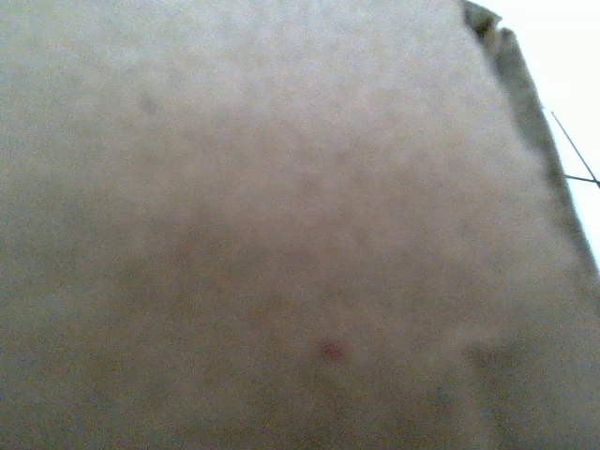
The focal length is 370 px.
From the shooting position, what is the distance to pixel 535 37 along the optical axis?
0.357m

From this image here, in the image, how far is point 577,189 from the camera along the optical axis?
0.288m
